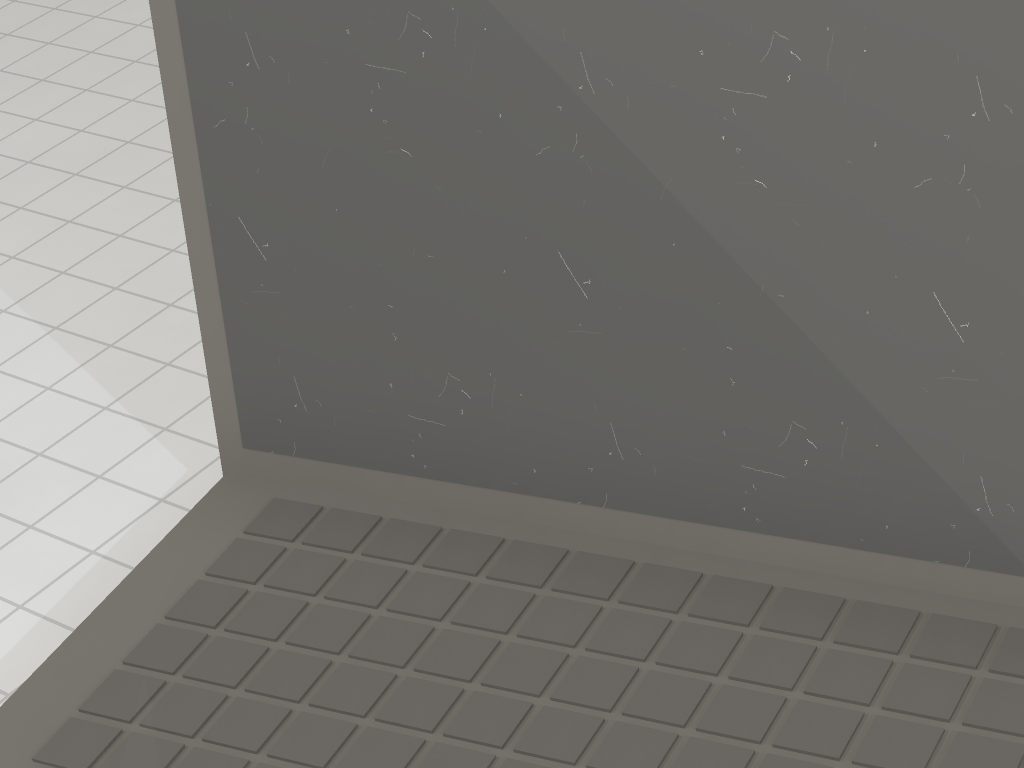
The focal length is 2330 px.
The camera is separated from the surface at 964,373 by 53.4 cm.
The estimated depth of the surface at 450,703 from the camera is 55.6 cm.
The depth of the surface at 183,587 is 61.7 cm.
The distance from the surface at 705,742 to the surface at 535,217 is 13.6 cm.
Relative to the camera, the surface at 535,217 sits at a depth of 57.5 cm.
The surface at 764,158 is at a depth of 53.7 cm.
